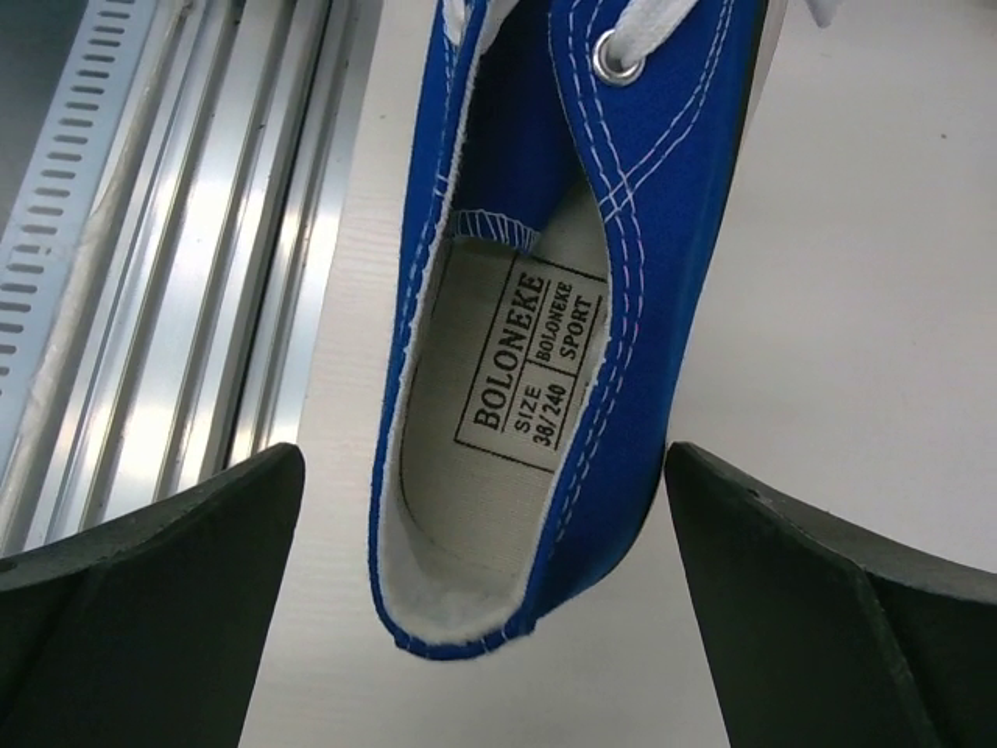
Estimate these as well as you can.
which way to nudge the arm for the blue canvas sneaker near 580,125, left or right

Right.

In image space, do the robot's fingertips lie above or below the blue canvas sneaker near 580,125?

Below.

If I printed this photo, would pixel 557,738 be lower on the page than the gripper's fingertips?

Yes.

